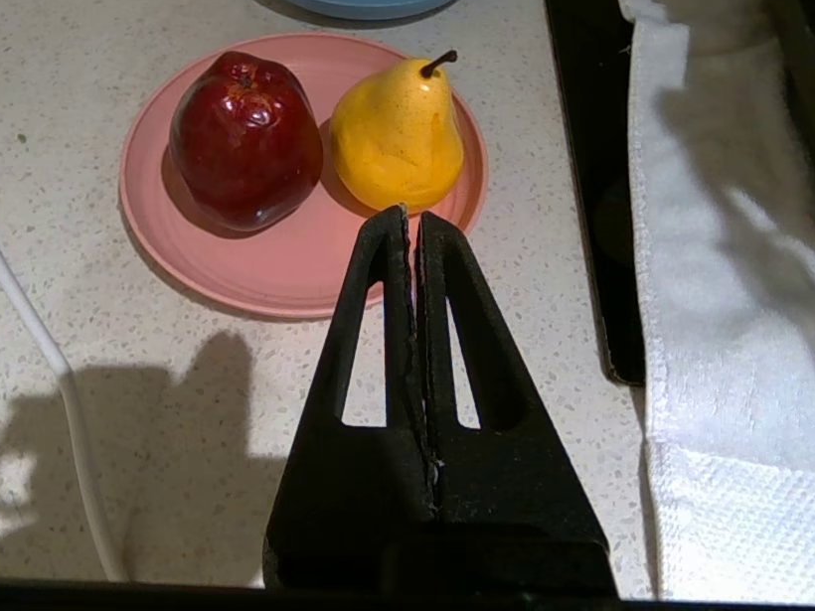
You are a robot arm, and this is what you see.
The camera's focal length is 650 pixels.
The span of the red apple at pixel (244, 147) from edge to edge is 6.8 centimeters.
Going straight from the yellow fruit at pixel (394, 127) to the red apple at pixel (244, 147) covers 7.2 centimeters.
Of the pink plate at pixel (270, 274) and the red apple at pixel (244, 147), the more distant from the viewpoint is the pink plate.
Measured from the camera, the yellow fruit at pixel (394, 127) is 30.7 centimeters away.
